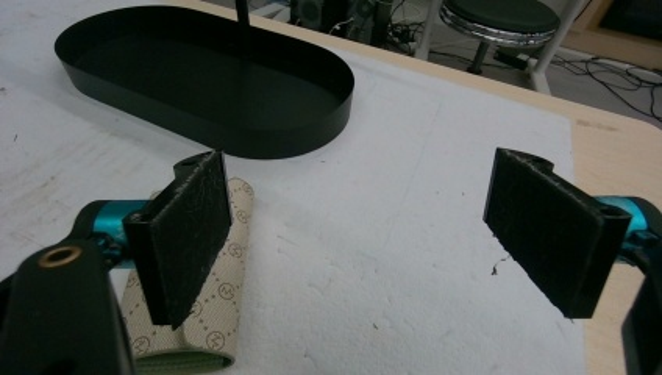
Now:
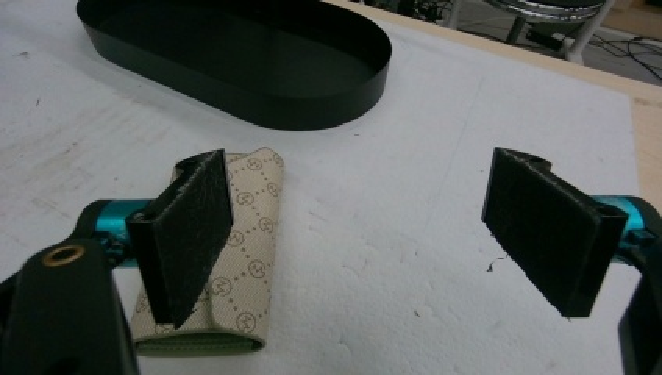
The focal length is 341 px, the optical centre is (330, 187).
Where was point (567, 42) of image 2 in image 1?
[531, 63]
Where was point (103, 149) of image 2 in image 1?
[81, 181]
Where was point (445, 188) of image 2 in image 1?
[404, 209]
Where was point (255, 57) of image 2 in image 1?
[228, 89]
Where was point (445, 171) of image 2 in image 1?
[404, 193]
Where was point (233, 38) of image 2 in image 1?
[207, 71]
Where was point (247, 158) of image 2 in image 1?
hidden
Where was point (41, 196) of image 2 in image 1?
[19, 229]
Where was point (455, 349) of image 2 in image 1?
[409, 357]
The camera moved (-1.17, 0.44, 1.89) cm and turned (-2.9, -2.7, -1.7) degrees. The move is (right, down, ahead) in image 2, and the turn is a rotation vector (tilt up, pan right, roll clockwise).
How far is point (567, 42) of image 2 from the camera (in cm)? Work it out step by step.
Same point in image 1: (531, 63)
Lens distortion: small
With the camera's turn undone = (531, 63) rotated by (2.9, 2.7, 1.7) degrees = (562, 46)
Shift in x = 562 - 567 = -5 px, too small to triangulate
Estimated depth ≈ 163.0 cm
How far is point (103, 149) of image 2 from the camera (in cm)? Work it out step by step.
Same point in image 1: (81, 181)
Lens distortion: small
With the camera's turn undone = (81, 181) rotated by (2.9, 2.7, 1.7) degrees = (105, 157)
Shift in y = 157 - 149 = 8 px, too small to triangulate
Estimated depth ≈ 22.9 cm
